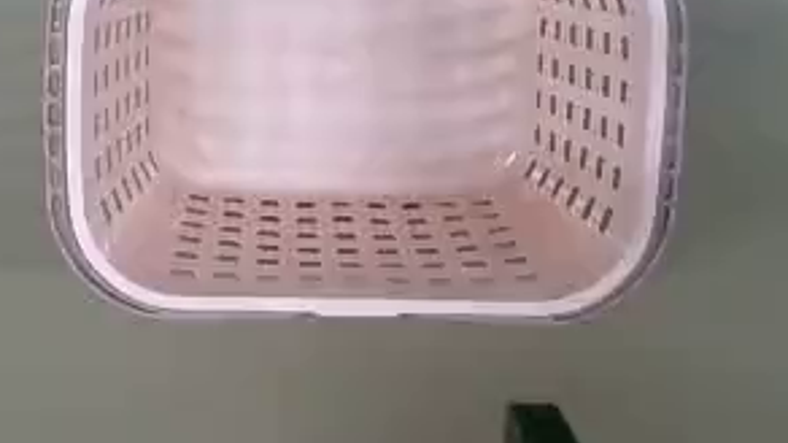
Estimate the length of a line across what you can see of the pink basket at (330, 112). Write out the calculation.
Physical size ≈ 30.0 cm
Edge pixels: (46, 106), (680, 117)
Apparent size = √((680 - 46)² + (117 - 106)²) = 634 px
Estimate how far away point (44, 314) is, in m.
0.69
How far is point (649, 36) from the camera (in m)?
0.49
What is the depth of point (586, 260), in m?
0.53
